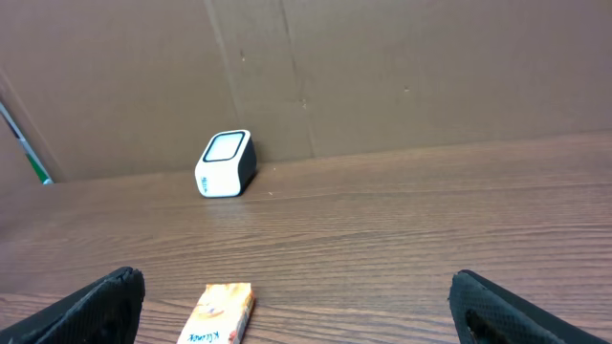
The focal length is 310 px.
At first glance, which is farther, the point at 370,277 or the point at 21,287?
the point at 21,287

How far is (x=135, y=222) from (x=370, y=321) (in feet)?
1.52

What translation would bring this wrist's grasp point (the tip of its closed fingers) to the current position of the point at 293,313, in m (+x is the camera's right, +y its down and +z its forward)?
(-0.010, 0.110, 0.218)

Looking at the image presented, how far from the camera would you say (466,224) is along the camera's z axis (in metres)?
0.38

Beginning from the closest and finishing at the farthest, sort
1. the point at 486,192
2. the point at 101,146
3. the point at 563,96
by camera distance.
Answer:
1. the point at 486,192
2. the point at 563,96
3. the point at 101,146

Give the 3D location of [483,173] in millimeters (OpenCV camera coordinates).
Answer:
(279, 4, 477)

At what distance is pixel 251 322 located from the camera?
1.029 feet

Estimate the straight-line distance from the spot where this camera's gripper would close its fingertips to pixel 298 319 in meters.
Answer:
0.24

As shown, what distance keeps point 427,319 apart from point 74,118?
0.91m

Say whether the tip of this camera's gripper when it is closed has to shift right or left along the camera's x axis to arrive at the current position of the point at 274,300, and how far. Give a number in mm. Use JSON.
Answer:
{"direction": "left", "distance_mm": 30}

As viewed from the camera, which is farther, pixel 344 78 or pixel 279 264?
pixel 344 78

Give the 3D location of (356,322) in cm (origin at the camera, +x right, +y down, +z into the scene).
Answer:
(5.0, 14.3, 29.0)

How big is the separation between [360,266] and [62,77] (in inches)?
32.36

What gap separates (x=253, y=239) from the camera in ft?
1.45

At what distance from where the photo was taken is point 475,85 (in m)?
0.54

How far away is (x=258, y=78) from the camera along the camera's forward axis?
24.42 inches

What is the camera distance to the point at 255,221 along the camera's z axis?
0.48m

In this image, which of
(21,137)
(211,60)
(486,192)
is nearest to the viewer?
(486,192)

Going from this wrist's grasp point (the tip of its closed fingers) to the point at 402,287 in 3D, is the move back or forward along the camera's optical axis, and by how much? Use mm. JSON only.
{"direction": "forward", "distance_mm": 221}

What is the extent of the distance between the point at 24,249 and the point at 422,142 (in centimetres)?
75.9

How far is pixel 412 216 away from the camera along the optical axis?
41.6 centimetres

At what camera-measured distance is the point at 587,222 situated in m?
0.34

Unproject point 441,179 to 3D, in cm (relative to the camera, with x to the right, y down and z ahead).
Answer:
(21.8, 1.3, 48.7)

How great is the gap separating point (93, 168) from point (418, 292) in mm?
900

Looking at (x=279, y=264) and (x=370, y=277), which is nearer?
(x=370, y=277)

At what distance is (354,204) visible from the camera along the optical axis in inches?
18.69

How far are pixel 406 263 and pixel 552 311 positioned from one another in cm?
12.8
